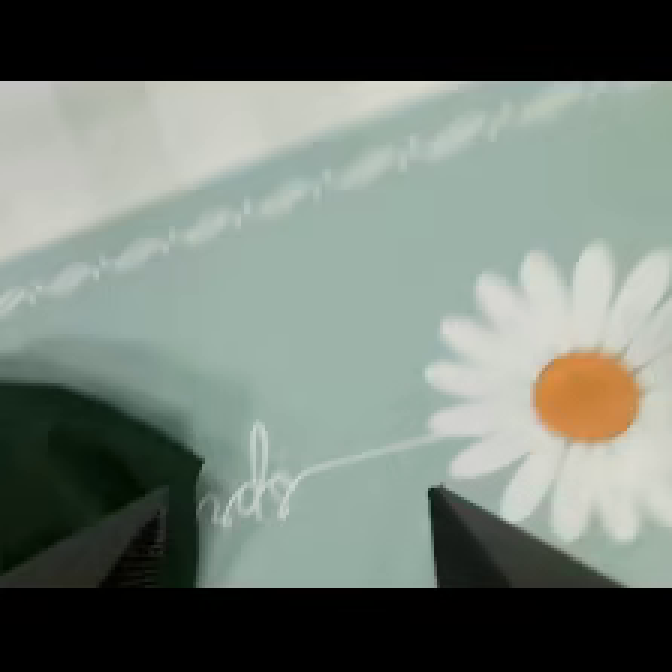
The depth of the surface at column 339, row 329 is 11.6 inches.
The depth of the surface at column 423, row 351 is 11.4 inches.
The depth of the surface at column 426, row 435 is 11.6 inches.
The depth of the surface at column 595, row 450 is 11.2 inches.
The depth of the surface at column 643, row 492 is 11.2 inches.
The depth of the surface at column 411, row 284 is 11.3 inches.
